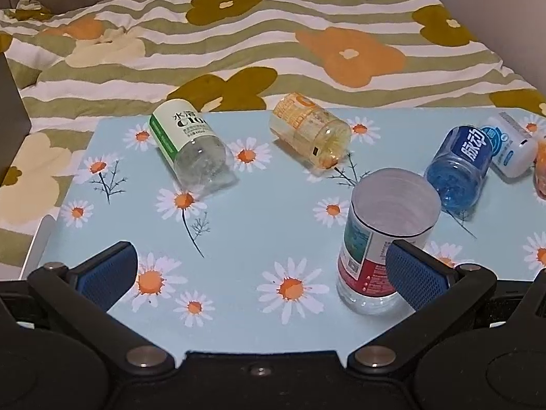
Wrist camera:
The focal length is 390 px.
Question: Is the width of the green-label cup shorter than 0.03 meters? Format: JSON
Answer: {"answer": false}

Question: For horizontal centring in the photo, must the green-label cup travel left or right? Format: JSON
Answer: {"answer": "right"}

